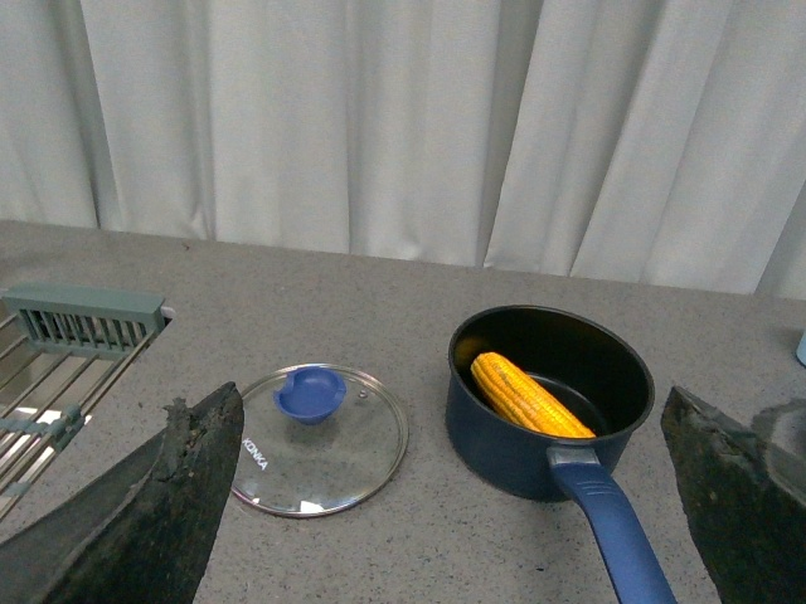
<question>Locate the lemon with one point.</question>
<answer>not in view</answer>
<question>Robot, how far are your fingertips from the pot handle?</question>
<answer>approximately 230 mm</answer>
